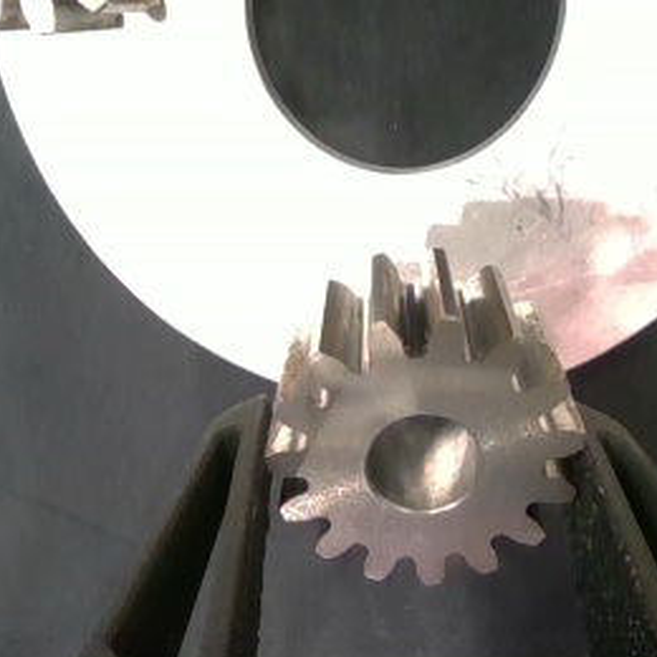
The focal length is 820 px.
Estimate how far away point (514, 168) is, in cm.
13.9
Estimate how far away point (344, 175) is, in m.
0.140
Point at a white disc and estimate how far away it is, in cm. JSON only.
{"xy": [610, 198], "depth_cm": 14.0}
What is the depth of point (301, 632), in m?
0.201
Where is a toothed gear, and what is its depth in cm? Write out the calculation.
Pixel: (486, 428)
Edges: (280, 390), (580, 448)
Apparent size = sqrt((580 - 280)^2 + (448 - 390)^2) = 306 px
Real size: about 3.9 cm
Depth = focal length * real size / apparent size = 820 * 3.9 / 306 = 10.5 cm
